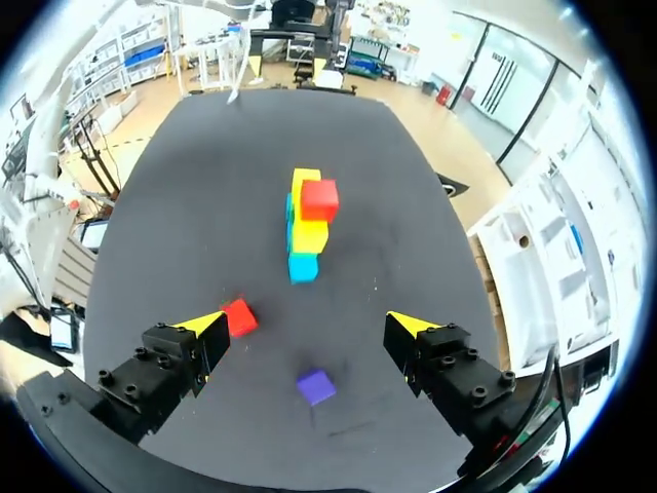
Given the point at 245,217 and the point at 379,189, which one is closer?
the point at 245,217

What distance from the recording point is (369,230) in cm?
32.2

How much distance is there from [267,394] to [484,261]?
1.680m

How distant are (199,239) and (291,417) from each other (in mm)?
255

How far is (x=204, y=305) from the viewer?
230mm

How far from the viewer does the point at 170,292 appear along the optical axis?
0.229m

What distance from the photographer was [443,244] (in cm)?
33.1

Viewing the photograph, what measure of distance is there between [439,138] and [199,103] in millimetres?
2693

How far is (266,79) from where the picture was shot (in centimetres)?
235.4

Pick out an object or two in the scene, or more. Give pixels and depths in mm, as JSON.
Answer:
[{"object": "loose red cube", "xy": [241, 317], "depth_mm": 205}, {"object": "purple cube", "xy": [316, 386], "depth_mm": 179}]

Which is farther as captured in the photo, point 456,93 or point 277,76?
point 456,93

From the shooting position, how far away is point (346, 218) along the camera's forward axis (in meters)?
0.327

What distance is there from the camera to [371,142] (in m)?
0.453

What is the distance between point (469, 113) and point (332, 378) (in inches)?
175.29

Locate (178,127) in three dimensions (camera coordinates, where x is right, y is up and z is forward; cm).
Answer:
(-33.5, 27.4, 40.3)

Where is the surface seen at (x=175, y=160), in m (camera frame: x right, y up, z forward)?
(-0.276, 0.156, 0.345)

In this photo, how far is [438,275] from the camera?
298mm

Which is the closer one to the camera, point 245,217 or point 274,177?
point 245,217
